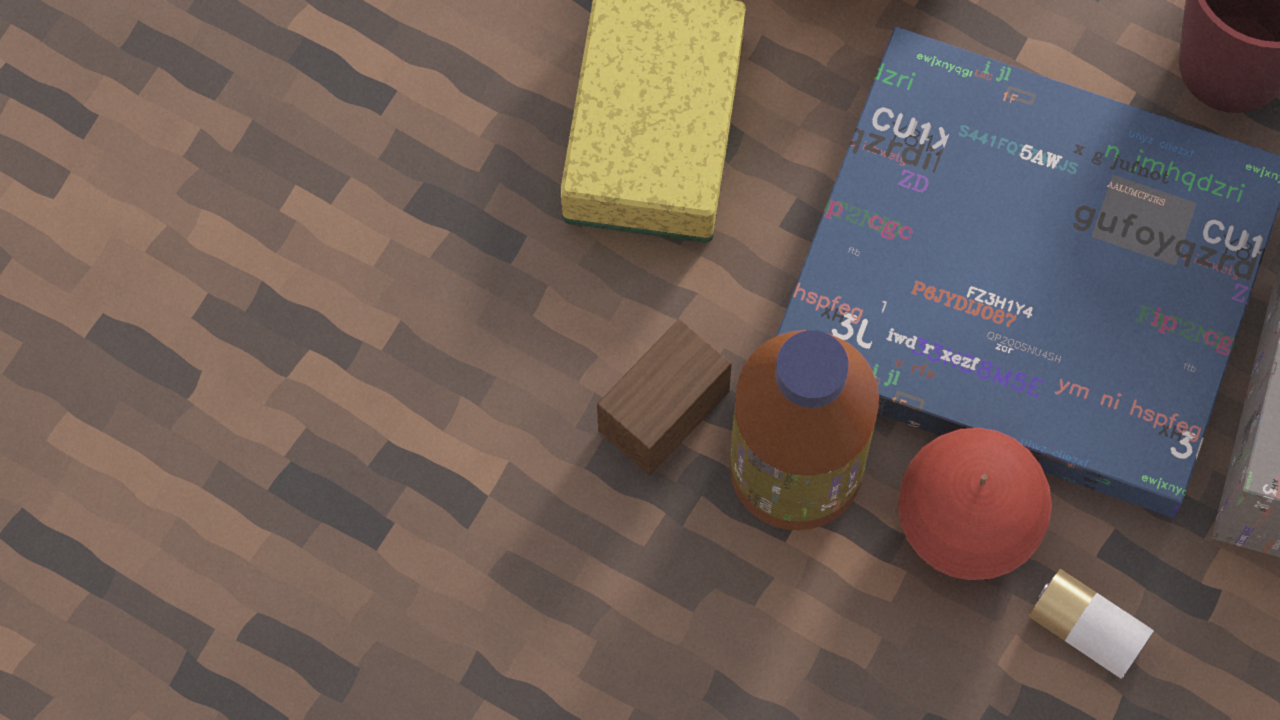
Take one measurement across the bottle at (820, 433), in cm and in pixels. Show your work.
True size: about 5.9 cm
Opposite edges: (734, 415), (869, 444)
Apparent size = sqrt((869 - 734)^2 + (444 - 415)^2) = 138 px
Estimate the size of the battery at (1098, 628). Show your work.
True size: about 5.0 cm
Opposite edges: (1042, 591), (1138, 654)
Apparent size = sqrt((1138 - 1042)^2 + (654 - 591)^2) = 115 px
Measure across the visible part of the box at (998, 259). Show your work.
True size: about 19.8 cm
Opposite edges: (827, 202), (1235, 339)
Apparent size = sqrt((1235 - 827)^2 + (339 - 202)^2) = 430 px
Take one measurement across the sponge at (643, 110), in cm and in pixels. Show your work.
True size: about 7.3 cm
Opposite edges: (576, 100), (729, 124)
Apparent size = sqrt((729 - 576)^2 + (124 - 100)^2) = 155 px
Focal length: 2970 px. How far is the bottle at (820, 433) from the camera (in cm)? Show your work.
Distance from the camera = focal length * true size / apparent size = 2970 * 5.9 / 138 = 127.0 cm
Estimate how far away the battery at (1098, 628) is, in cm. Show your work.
Distance from the camera = focal length * true size / apparent size = 2970 * 5.0 / 115 = 129.1 cm
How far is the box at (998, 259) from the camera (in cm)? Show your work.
Distance from the camera = focal length * true size / apparent size = 2970 * 19.8 / 430 = 136.8 cm
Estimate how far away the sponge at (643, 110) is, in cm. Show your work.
Distance from the camera = focal length * true size / apparent size = 2970 * 7.3 / 155 = 139.9 cm
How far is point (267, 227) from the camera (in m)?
1.42
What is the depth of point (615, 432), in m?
1.36
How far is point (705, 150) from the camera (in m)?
1.39
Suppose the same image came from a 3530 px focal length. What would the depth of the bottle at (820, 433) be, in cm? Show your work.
Distance from the camera = focal length * true size / apparent size = 3530 * 5.9 / 138 = 150.9 cm
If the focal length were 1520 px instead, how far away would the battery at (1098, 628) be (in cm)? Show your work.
Distance from the camera = focal length * true size / apparent size = 1520 * 5.0 / 115 = 66.1 cm
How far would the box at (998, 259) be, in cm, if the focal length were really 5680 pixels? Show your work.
Distance from the camera = focal length * true size / apparent size = 5680 * 19.8 / 430 = 261.5 cm
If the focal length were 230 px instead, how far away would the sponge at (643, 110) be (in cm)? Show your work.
Distance from the camera = focal length * true size / apparent size = 230 * 7.3 / 155 = 10.8 cm
